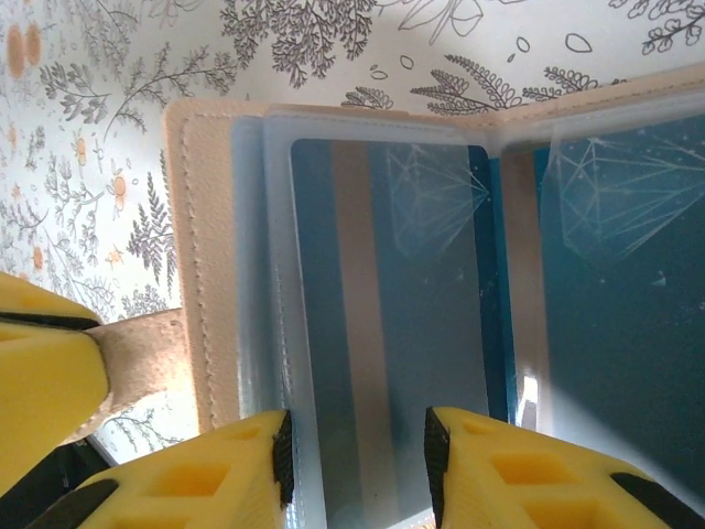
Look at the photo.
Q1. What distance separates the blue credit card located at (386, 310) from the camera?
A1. 3.9 in

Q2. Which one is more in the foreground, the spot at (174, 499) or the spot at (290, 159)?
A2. the spot at (174, 499)

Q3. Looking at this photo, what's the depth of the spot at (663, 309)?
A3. 3.5 in

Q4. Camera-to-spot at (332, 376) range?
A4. 3.6 in

